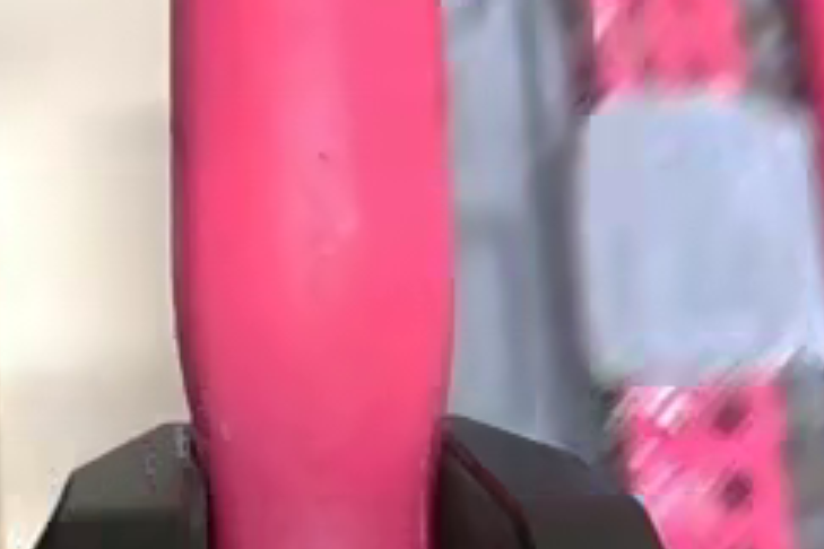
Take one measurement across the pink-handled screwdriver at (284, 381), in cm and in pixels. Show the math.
True span ≈ 1.8 cm
Edges: (186, 383), (447, 379)
Span in the image = sqrt((447 - 186)^2 + (383 - 379)^2) = 261 px
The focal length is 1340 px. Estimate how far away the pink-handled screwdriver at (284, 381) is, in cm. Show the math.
Distance = focal length * true span / span in the image = 1340 * 1.8 / 261 = 9.2 cm
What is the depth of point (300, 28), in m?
0.091
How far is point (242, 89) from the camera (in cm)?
9.2
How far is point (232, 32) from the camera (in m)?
0.093
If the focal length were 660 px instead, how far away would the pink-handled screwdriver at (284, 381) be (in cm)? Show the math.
Distance = focal length * true span / span in the image = 660 * 1.8 / 261 = 4.6 cm
